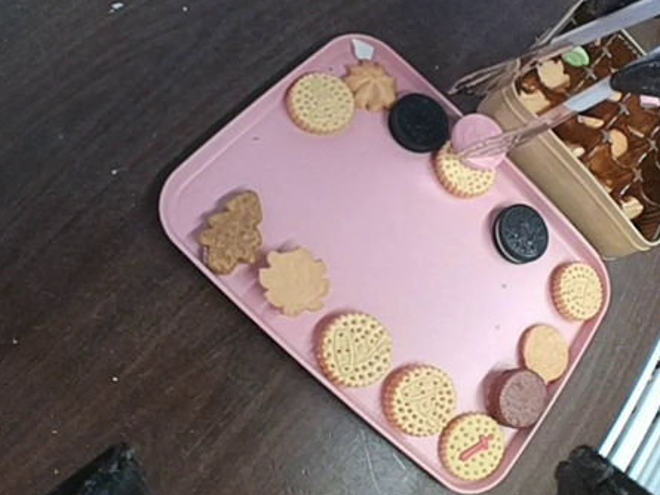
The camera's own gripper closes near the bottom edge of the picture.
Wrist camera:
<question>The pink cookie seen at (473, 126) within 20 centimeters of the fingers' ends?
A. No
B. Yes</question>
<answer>A</answer>
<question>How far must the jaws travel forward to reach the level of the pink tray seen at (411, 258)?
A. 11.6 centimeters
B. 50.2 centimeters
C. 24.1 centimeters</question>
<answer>C</answer>
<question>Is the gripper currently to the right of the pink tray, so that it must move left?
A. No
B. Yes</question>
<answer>A</answer>
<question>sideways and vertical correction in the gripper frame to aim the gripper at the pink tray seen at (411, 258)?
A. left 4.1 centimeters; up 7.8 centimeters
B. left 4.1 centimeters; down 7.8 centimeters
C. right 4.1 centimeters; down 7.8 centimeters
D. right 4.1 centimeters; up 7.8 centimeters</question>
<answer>C</answer>
